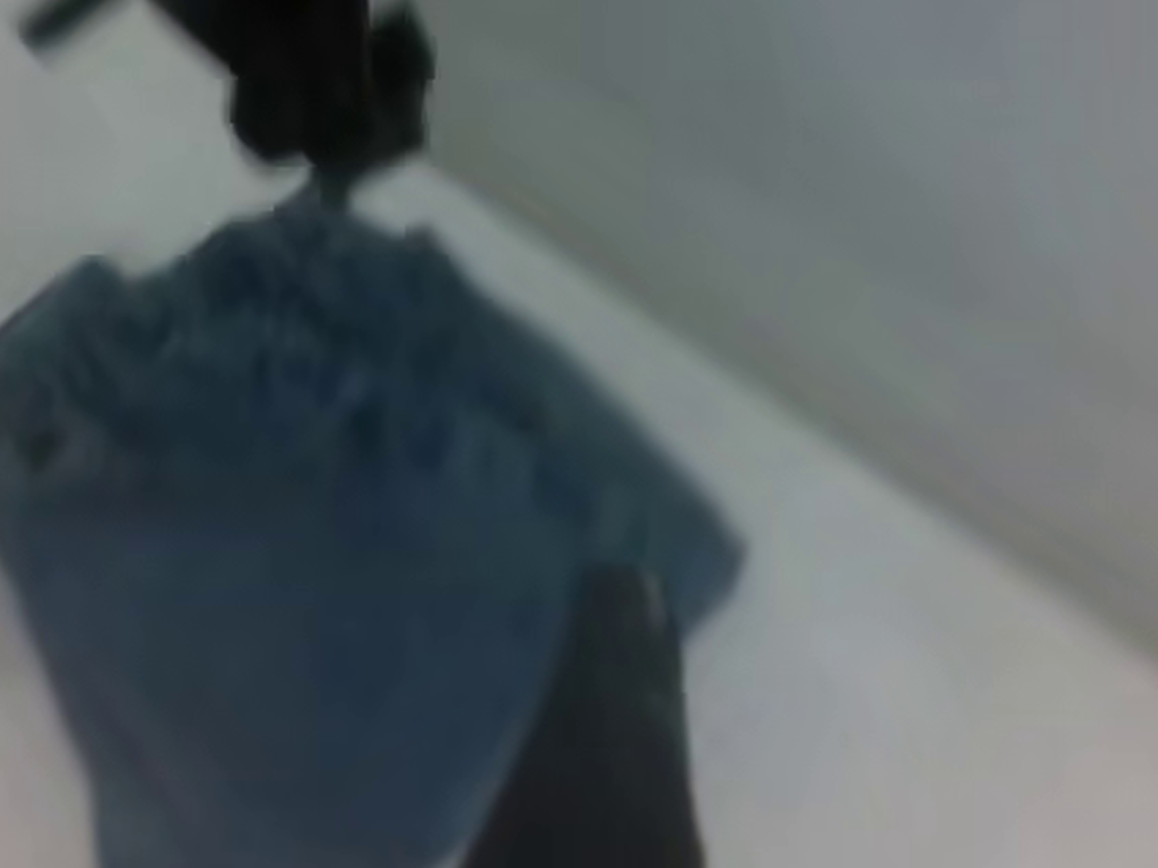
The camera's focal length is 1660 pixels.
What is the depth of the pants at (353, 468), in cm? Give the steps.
Actual span ≈ 22.7 cm
Opposite edges: (71, 733), (515, 318)
Span in the image = √((515 - 71)² + (733 - 318)²) = 608 px
Depth = focal length · actual span / span in the image = 1660 · 22.7 / 608 = 62.0 cm
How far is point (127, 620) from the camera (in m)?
0.577
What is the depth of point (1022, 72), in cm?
60.9
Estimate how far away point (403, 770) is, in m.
0.548
